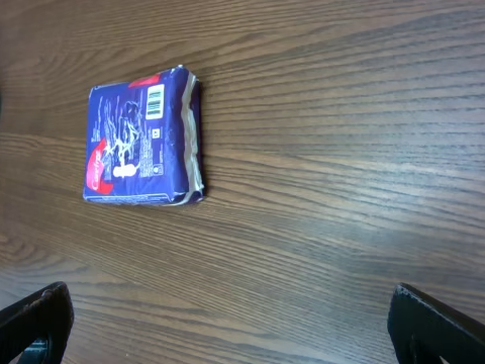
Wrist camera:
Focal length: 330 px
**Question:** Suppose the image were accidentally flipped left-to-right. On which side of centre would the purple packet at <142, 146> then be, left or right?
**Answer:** Right

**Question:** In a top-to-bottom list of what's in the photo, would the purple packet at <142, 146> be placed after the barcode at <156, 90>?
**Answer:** Yes

